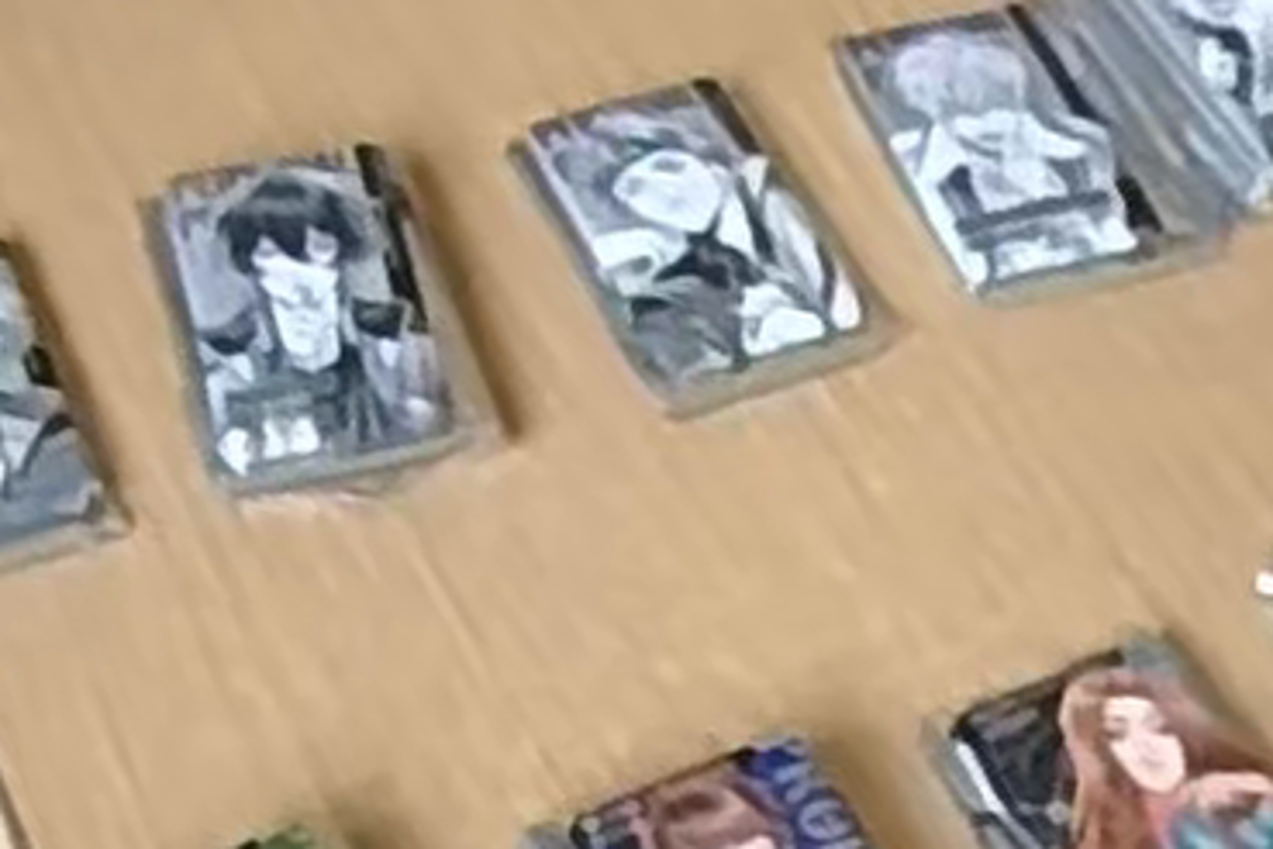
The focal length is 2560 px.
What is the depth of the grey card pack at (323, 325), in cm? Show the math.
Edges: (279, 161), (365, 491)
Actual size ≈ 7.9 cm
Apparent size = sqrt((365 - 279)^2 + (491 - 161)^2) = 341 px
Depth = focal length * actual size / apparent size = 2560 * 7.9 / 341 = 59.3 cm
